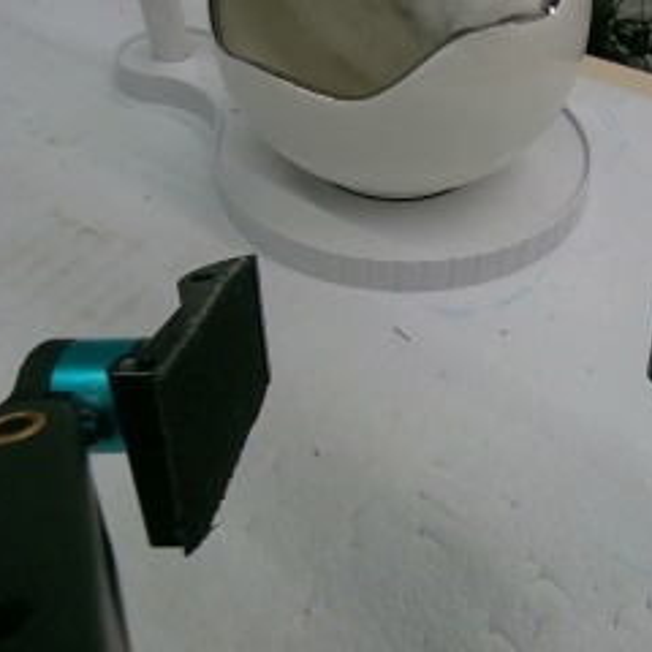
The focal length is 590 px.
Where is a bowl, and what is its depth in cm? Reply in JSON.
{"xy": [403, 110], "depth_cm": 17.5}
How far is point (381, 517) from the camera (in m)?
0.16
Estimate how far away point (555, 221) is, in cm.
23.0
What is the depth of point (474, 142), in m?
0.19
